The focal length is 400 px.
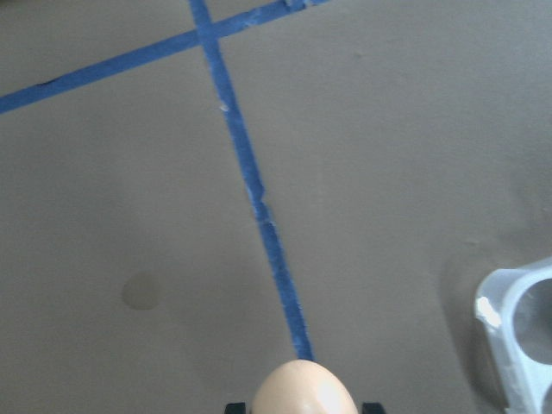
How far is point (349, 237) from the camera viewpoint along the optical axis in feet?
0.75

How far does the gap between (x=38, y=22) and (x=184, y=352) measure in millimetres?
211

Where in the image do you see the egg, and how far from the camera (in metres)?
(304, 391), 0.153 metres

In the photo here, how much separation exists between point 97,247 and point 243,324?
3.71 inches

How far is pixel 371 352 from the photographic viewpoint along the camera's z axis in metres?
0.23

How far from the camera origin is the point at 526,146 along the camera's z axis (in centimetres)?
22.9

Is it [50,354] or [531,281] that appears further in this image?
[50,354]

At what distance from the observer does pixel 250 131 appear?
0.23 m

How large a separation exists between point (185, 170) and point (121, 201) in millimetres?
41

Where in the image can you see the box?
(517, 339)

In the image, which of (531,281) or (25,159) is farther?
(25,159)

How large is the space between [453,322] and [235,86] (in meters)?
0.18

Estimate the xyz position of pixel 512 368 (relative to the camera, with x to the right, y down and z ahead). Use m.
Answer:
(0.118, 0.079, 0.199)

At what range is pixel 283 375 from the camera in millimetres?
160

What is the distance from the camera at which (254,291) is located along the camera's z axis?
0.23 meters

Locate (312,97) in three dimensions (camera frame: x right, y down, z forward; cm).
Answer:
(2.1, -6.4, 23.2)

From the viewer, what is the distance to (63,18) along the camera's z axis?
23.6 centimetres

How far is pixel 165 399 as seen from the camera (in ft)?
0.74

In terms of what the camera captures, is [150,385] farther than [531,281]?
Yes
